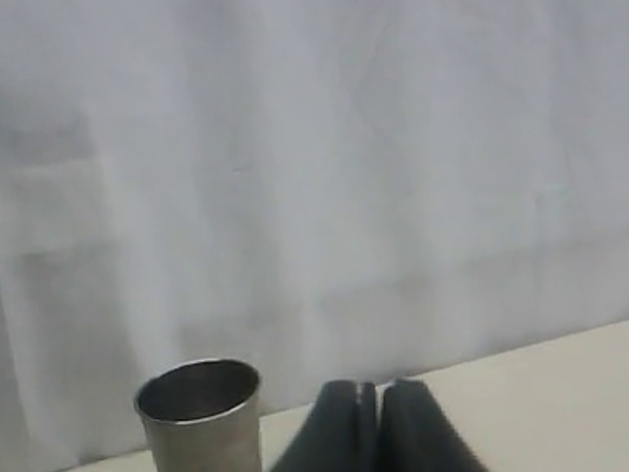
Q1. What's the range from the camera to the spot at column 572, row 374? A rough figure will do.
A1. around 820 mm

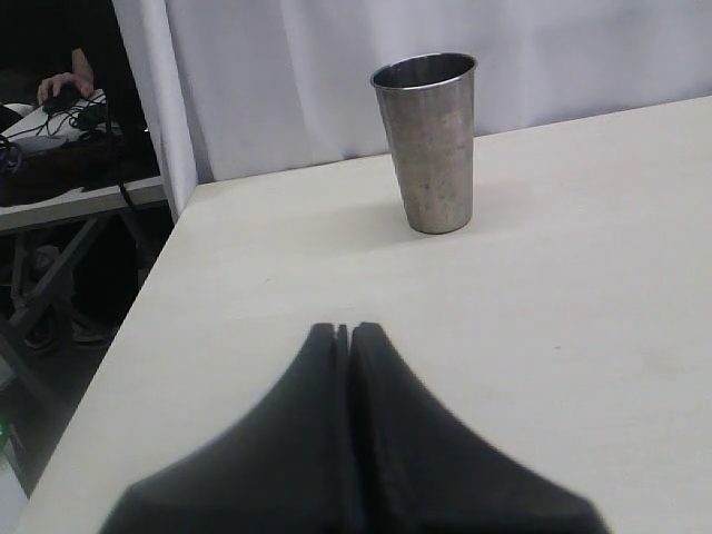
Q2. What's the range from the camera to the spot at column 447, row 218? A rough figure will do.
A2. around 499 mm

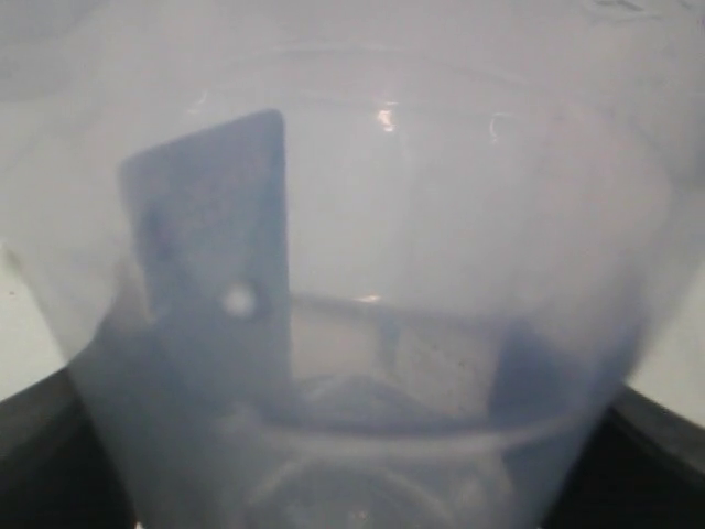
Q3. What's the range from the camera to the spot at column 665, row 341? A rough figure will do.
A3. around 207 mm

